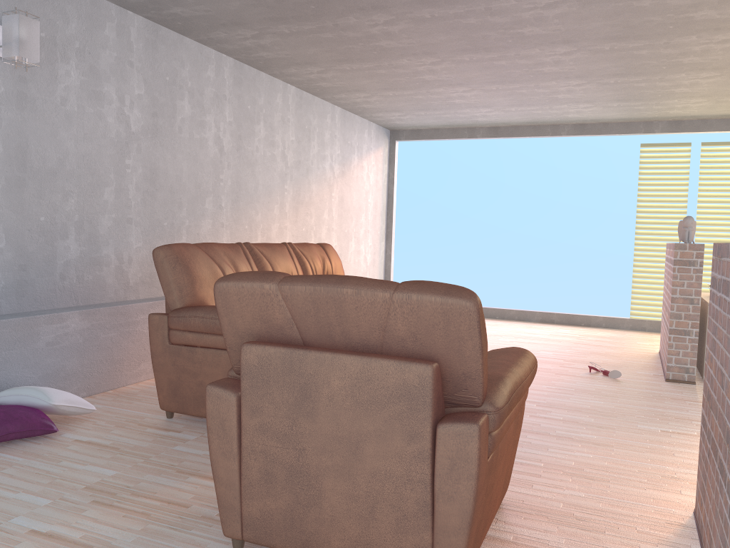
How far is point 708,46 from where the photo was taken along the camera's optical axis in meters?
4.54

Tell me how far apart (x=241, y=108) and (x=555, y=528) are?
429 centimetres

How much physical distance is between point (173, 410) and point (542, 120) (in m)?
5.81

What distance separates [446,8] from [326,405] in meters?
3.01

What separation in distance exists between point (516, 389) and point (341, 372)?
1.91 feet

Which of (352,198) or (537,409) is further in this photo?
(352,198)

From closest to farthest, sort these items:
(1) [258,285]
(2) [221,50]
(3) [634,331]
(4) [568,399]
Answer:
1. (1) [258,285]
2. (4) [568,399]
3. (2) [221,50]
4. (3) [634,331]

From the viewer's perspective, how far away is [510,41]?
15.0 ft

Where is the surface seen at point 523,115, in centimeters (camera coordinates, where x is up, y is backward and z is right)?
(183, -733, 184)

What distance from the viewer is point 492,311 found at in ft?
27.0

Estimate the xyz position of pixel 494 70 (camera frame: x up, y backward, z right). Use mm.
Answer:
(1732, -5380, 1101)

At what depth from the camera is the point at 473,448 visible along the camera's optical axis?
1679mm

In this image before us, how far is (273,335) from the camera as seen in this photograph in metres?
1.96

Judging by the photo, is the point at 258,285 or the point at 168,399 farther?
the point at 168,399

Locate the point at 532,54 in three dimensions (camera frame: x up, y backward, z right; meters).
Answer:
(1.69, -4.89, 1.30)

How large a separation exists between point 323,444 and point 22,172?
2.69 metres

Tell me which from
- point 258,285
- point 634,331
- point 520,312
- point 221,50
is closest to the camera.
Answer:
point 258,285

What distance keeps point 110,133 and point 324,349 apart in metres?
2.96

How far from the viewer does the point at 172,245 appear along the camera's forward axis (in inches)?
135

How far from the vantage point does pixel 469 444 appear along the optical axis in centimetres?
168

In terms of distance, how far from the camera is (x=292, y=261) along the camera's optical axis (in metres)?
4.38

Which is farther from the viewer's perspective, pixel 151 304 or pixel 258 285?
pixel 151 304

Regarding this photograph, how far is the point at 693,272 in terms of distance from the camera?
15.5 feet
